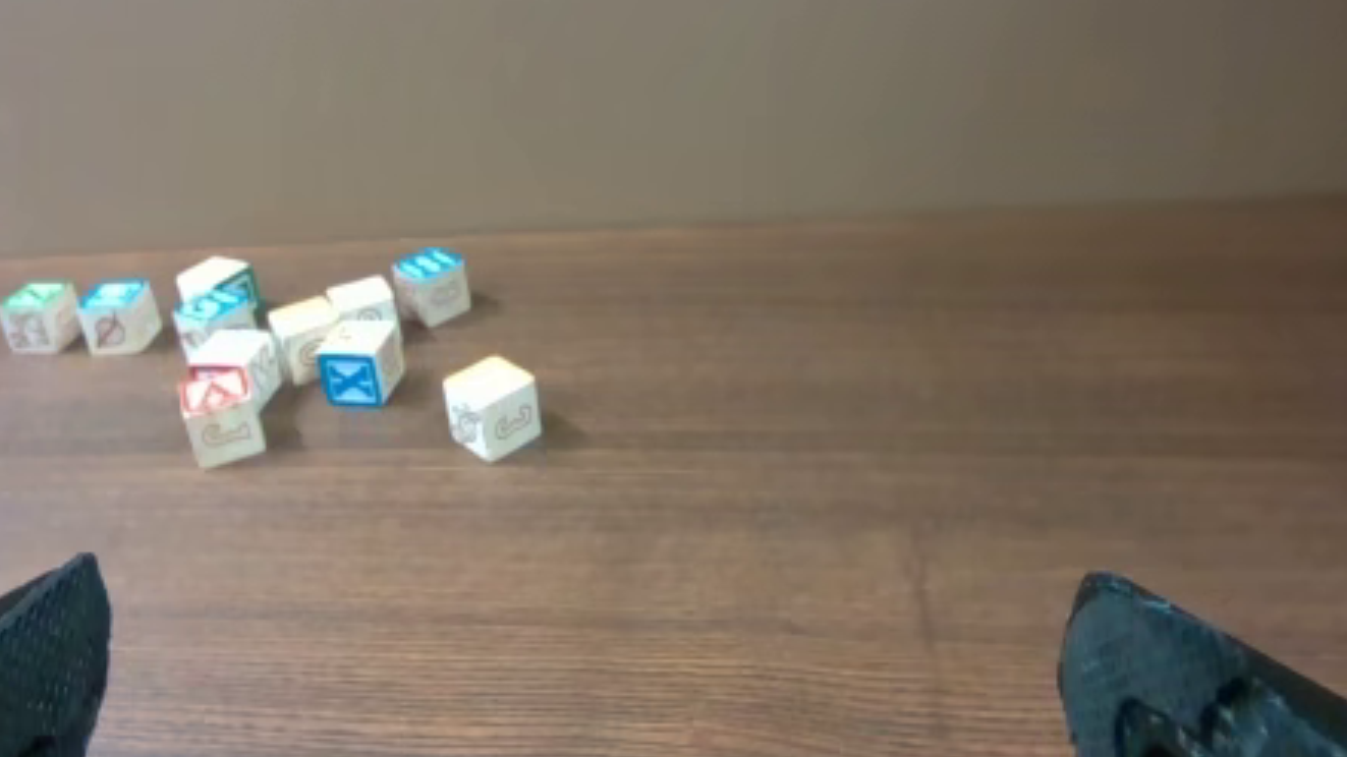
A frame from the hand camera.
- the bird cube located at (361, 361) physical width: 3.8 centimetres.
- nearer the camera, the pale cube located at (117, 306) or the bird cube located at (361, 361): The bird cube.
